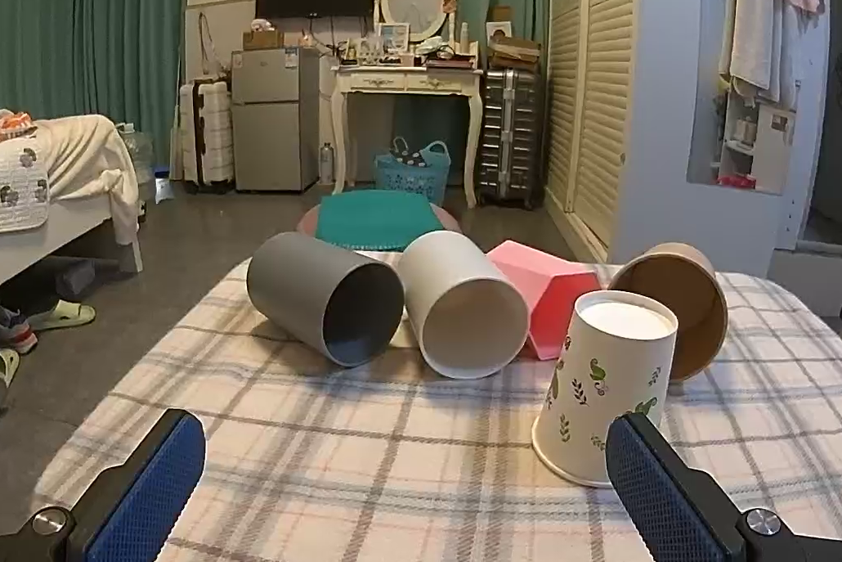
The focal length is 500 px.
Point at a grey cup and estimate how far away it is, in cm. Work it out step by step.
Position in the image: (351, 309)
Edges: (250, 263), (395, 329)
Apparent span = sqrt((395 - 250)**2 + (329 - 263)**2) = 159 px
Physical span ~ 11.3 cm
Depth = focal length * physical span / apparent span = 500 * 11.3 / 159 = 35.5 cm
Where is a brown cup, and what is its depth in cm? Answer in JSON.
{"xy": [674, 272], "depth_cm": 33.7}
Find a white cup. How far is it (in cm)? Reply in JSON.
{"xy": [615, 365], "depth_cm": 20.6}
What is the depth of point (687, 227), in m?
1.365
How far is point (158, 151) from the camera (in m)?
3.088
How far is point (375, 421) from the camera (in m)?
0.274
